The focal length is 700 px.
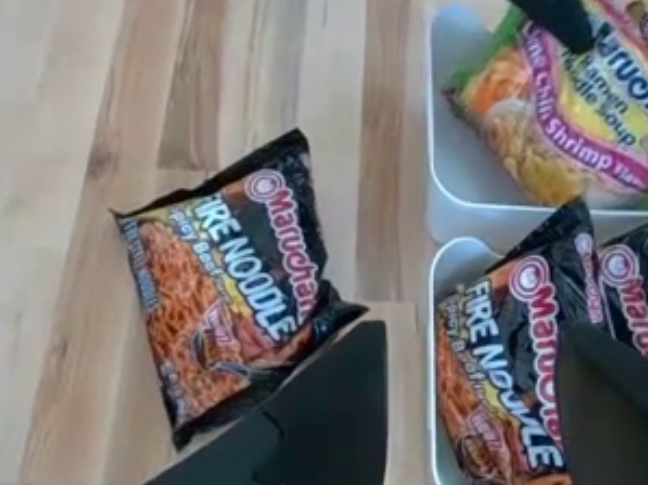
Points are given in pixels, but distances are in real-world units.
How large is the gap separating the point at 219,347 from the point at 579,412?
0.321m

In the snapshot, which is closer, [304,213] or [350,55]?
[304,213]

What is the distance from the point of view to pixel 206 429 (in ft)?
1.294

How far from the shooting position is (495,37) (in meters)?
0.427

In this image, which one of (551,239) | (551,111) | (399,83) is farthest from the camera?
(399,83)

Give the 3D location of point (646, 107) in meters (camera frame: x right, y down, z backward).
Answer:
(0.183, -0.077, -0.375)

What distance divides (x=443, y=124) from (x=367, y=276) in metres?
0.124

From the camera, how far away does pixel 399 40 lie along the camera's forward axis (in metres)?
0.517

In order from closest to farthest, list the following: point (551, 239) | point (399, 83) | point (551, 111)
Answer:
point (551, 239) → point (551, 111) → point (399, 83)

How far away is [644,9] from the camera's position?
404 mm

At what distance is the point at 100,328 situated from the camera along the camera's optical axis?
1.414 ft

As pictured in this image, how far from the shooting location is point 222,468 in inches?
2.48

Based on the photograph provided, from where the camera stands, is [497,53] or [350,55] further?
[350,55]

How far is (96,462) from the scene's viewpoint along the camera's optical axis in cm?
40.0

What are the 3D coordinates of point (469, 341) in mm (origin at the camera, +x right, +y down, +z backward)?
(75, 50, -353)

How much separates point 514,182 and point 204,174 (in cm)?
20.7

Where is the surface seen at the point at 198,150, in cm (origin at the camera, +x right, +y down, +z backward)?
(-8.2, -6.2, -47.8)

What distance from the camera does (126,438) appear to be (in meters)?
0.405

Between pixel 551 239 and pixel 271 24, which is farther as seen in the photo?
pixel 271 24

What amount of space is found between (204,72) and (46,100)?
0.106 metres

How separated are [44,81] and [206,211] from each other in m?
0.173

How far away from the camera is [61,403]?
1.356 feet

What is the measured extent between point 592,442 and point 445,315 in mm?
295
